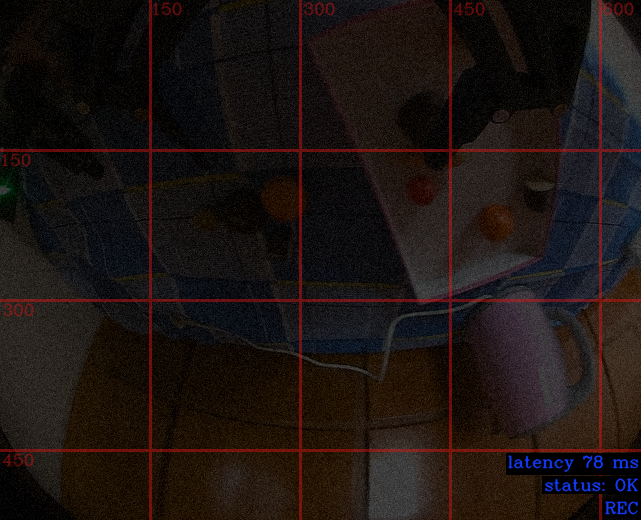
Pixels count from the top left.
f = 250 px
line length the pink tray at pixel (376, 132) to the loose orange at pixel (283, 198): 3.5 in
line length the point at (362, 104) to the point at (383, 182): 2.7 in
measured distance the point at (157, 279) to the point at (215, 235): 6.6 in
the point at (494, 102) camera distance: 2.2 in
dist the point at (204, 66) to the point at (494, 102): 7.6 in
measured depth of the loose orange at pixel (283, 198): 7.5 in
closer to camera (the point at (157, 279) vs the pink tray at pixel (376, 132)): the pink tray at pixel (376, 132)
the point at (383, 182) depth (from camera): 7.9 in
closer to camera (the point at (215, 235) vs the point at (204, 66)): the point at (204, 66)
